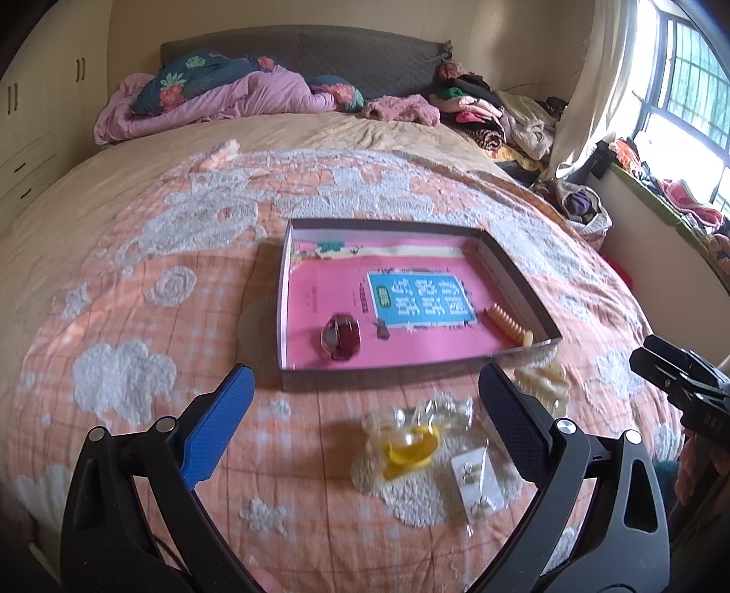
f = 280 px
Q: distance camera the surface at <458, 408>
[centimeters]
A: In this image, the depth of the surface at <458, 408> is roughly 21 cm.
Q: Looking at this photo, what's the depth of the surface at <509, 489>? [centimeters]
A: Judging by eye, the surface at <509, 489> is 18 cm from the camera.
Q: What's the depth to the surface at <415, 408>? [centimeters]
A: Measured from the camera, the surface at <415, 408> is 22 cm away.
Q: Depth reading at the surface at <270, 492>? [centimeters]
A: The estimated depth of the surface at <270, 492> from the camera is 16 cm.
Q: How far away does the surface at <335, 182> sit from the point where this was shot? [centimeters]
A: The estimated depth of the surface at <335, 182> from the camera is 55 cm.
